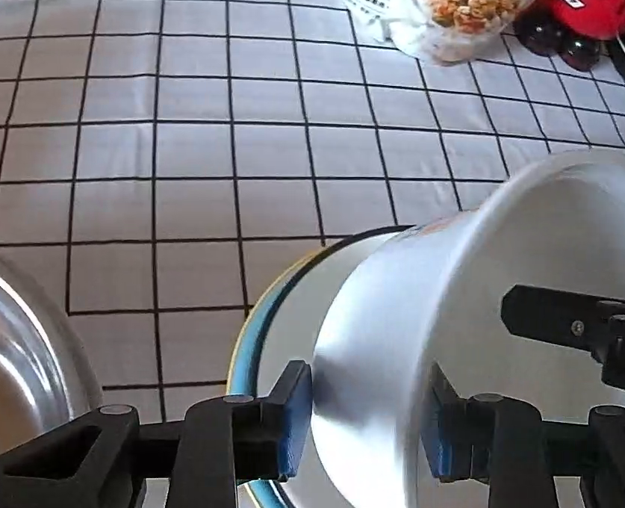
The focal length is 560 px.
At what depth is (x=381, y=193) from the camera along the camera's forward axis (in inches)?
13.62

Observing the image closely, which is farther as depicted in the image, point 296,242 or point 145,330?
point 296,242

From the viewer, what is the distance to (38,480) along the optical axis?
0.224 feet

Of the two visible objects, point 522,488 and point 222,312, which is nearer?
point 522,488

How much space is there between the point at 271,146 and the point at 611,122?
316 mm

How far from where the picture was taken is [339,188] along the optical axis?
340mm

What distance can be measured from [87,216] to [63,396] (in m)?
0.124

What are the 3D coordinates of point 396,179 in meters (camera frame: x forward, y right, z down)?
(0.353, 0.053, -0.048)

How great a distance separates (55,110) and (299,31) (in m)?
0.184

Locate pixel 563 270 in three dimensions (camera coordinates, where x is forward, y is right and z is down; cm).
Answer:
(17.8, 8.6, 0.6)

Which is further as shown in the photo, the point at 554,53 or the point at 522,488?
the point at 554,53

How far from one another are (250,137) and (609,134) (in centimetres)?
31.5

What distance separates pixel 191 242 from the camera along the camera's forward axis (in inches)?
11.88

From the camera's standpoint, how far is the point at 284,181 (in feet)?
1.090

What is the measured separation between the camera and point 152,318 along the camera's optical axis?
0.916 ft

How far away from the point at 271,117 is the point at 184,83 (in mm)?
62

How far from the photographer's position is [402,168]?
14.09 inches

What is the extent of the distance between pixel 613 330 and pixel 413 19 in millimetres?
311

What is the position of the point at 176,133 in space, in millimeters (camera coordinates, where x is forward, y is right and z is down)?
(328, -83, -73)

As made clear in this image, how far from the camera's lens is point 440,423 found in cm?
10.4

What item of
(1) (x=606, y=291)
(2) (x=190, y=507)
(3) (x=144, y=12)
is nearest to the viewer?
(2) (x=190, y=507)

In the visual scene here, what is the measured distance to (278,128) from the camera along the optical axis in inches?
13.70

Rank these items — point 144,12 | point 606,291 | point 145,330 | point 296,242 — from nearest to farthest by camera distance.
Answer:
point 606,291, point 145,330, point 296,242, point 144,12
